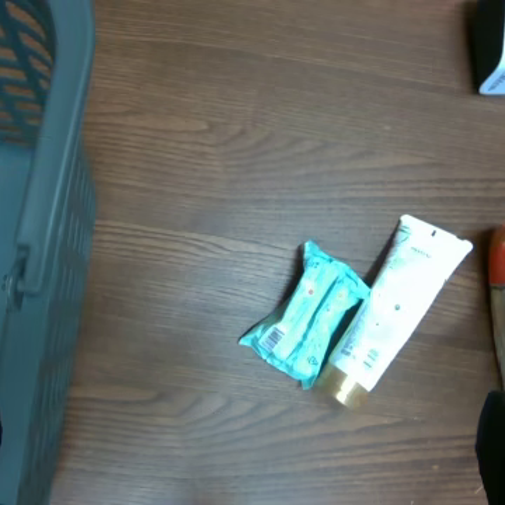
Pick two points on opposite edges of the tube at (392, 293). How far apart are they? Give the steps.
Actual size: about 20.4 cm
Edges: (325, 390), (439, 228)
Size in the image = sqrt((439 - 325)^2 + (390 - 228)^2) = 198 px
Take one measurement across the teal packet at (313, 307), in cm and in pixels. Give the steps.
Actual size: about 12.2 cm
Edges: (274, 366), (343, 264)
Size in the image = sqrt((343 - 274)^2 + (366 - 264)^2) = 123 px
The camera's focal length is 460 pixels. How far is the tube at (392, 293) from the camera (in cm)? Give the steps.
Depth = focal length * actual size / size in the image = 460 * 20.4 / 198 = 47.4 cm
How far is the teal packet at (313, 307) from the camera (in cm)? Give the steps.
Depth = focal length * actual size / size in the image = 460 * 12.2 / 123 = 45.6 cm
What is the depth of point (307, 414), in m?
0.463
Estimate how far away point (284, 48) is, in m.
0.513
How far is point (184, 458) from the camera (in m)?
0.446
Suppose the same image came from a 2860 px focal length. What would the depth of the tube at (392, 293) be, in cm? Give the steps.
Depth = focal length * actual size / size in the image = 2860 * 20.4 / 198 = 294.7 cm
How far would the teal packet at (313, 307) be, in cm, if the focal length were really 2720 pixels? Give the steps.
Depth = focal length * actual size / size in the image = 2720 * 12.2 / 123 = 269.8 cm
